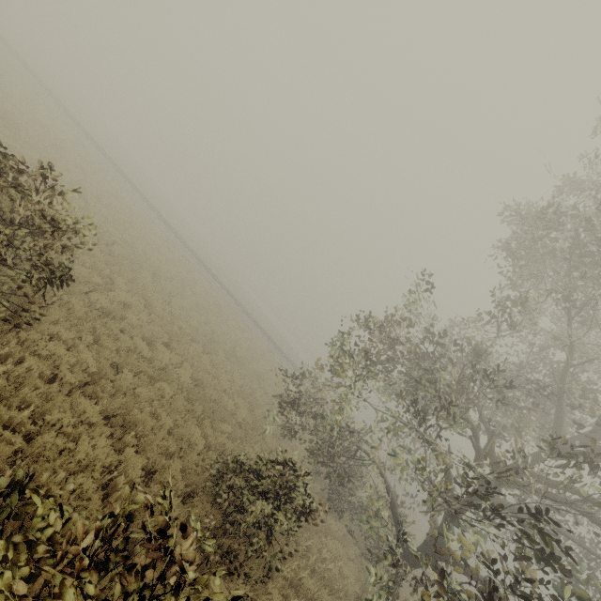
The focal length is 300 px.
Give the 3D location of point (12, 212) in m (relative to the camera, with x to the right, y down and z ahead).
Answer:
(-5.40, -1.65, 5.63)

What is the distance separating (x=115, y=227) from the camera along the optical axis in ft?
55.3

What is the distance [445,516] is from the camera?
9.11 meters

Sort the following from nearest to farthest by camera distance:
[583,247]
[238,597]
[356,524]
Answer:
1. [238,597]
2. [583,247]
3. [356,524]

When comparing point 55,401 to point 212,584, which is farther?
point 55,401

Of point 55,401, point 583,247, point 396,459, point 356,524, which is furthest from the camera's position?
point 356,524

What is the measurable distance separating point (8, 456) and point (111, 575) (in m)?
3.79

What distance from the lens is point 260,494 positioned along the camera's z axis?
6.91 meters

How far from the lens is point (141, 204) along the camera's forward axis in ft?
88.6

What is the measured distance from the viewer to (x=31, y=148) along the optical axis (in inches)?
536

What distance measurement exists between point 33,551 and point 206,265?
100 ft

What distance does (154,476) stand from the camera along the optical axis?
21.6 feet

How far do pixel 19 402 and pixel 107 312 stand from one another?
4814 millimetres

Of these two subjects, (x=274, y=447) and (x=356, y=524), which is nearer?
(x=274, y=447)

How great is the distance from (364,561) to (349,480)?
17.8ft

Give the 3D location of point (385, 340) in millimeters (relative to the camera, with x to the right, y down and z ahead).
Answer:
(2780, 1305, 9828)

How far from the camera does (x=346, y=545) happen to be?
12.7 m

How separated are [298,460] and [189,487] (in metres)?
8.34

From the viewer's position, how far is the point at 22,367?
5.95 meters

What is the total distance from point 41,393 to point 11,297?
8.03ft

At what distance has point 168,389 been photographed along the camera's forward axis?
941cm

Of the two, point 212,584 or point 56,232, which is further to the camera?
point 56,232

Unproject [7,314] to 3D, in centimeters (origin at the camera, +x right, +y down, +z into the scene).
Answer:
(-640, 30, 655)
